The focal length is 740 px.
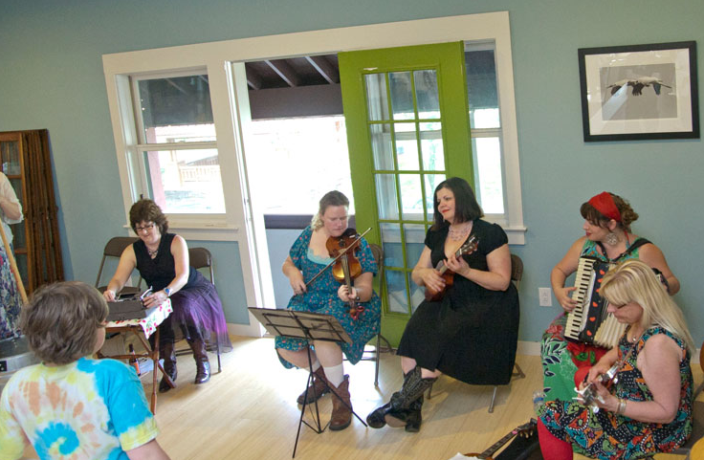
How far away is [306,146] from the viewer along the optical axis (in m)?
10.2

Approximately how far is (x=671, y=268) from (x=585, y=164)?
2.41 ft

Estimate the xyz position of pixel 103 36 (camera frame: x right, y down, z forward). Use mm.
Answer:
(-1808, -1408, 5369)

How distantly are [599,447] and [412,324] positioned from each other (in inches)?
59.1

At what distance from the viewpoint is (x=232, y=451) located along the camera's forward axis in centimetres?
374

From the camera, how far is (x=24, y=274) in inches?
231

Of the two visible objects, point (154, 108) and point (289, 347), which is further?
point (154, 108)

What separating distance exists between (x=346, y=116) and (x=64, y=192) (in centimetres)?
258

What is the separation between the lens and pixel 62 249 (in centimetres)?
595

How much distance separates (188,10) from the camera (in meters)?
5.04

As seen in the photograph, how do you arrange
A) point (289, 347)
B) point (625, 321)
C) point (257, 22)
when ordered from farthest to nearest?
point (257, 22) > point (289, 347) > point (625, 321)

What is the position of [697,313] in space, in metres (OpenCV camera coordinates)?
(1.90, 0.46, 4.10)

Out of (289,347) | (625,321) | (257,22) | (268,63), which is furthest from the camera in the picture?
(268,63)

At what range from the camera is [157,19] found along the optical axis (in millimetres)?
5161

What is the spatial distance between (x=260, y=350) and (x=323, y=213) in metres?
1.44

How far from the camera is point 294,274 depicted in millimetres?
4170

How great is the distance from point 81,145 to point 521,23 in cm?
341

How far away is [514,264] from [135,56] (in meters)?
3.04

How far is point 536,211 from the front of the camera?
14.2ft

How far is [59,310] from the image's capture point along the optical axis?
195 cm

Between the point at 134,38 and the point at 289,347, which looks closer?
the point at 289,347

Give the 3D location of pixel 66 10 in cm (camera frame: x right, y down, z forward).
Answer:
(-211, -162, 544)

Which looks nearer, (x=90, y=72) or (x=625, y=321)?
(x=625, y=321)
